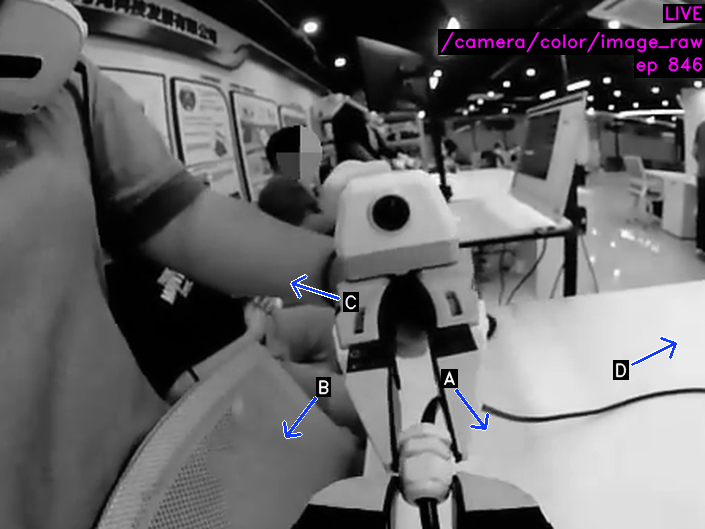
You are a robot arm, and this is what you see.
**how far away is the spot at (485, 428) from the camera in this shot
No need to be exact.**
Approximately 33 cm.

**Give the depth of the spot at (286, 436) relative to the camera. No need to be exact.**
Approximately 29 cm.

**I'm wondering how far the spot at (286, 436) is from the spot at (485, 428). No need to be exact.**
Approximately 22 cm.

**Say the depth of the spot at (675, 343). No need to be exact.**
Approximately 33 cm.

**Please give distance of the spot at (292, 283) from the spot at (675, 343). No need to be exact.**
Approximately 56 cm.

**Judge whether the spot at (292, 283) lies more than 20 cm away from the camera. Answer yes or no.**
Yes.

